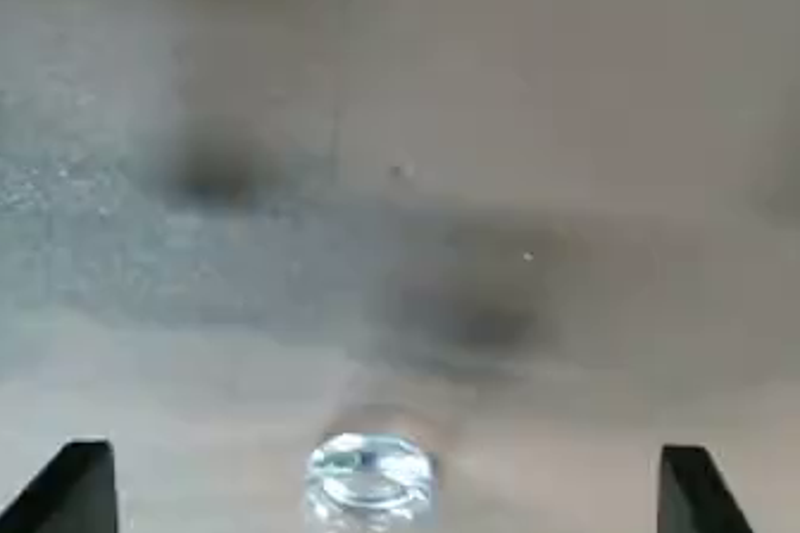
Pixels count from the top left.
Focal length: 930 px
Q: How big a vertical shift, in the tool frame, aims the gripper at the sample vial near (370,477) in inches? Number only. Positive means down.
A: 0.9
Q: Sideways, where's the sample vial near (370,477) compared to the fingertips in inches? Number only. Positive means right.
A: -0.3
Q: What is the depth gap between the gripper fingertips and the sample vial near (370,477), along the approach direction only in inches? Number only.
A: 1.6
